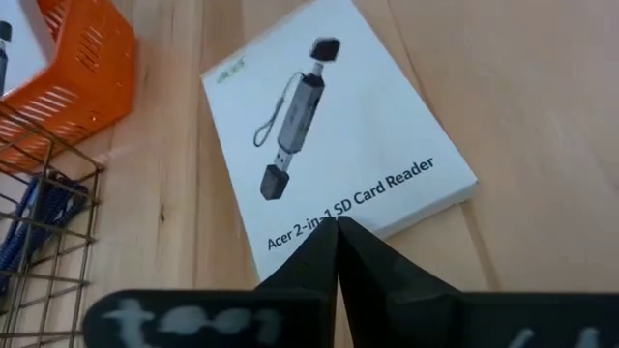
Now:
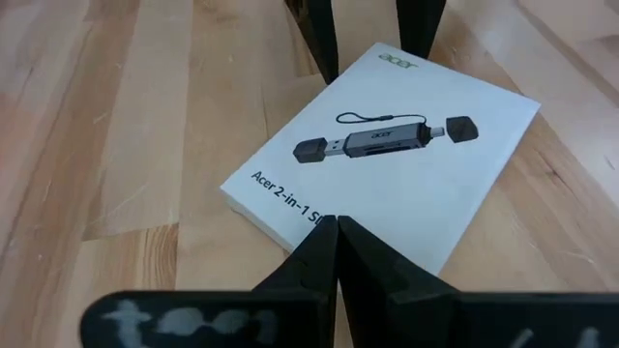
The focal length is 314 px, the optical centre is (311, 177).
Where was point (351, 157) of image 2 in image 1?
moved
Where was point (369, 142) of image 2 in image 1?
moved
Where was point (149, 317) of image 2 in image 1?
on the gripper
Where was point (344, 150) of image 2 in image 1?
moved
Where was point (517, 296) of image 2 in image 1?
on the gripper
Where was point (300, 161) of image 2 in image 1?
moved
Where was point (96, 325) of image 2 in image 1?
on the gripper
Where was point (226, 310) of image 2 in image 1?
on the gripper
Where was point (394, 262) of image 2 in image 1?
on the gripper
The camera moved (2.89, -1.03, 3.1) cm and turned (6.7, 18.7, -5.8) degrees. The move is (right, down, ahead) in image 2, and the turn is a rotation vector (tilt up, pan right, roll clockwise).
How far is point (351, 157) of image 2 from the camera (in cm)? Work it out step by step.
Match in image 1: it moved, so can't triangulate
Estimated depth ≈ 13.0 cm
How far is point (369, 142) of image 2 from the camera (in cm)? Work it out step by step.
Match in image 1: it moved, so can't triangulate
Estimated depth ≈ 13.3 cm
